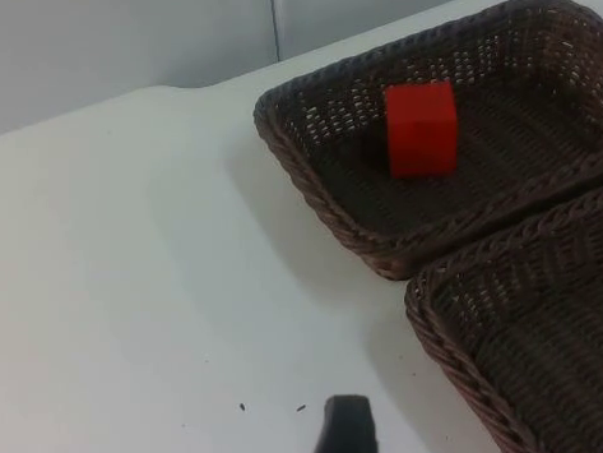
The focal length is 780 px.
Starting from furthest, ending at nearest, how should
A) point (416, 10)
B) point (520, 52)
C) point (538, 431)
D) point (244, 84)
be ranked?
point (416, 10), point (244, 84), point (520, 52), point (538, 431)

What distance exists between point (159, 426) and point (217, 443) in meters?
0.039

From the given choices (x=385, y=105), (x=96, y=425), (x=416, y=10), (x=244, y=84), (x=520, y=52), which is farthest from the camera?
(x=416, y=10)

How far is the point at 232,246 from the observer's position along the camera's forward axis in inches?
23.04

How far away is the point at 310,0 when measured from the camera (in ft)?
2.428

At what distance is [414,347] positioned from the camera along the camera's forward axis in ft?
1.689

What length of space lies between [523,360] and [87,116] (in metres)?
0.431

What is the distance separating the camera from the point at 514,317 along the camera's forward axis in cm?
50.8

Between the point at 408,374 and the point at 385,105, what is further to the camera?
the point at 385,105

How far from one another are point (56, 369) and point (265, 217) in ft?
0.617

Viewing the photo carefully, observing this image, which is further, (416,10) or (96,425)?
(416,10)

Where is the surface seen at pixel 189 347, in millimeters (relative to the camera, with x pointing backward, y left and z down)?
(-527, 76, 82)

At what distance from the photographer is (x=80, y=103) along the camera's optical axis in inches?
27.67

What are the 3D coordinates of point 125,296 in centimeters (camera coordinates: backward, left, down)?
(-56.0, 12.6, 5.0)

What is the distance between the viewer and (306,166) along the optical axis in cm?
53.3

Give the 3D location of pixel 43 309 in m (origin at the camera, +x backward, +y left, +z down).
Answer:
(-0.557, 0.183, 0.059)

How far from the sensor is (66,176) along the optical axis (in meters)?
0.649

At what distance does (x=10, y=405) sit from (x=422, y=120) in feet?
1.104

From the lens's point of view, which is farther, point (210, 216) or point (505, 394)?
point (210, 216)

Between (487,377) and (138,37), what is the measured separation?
0.415 m

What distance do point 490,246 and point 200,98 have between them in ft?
1.075

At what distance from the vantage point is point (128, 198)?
62.7 centimetres

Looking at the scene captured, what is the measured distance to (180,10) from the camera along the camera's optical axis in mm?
685
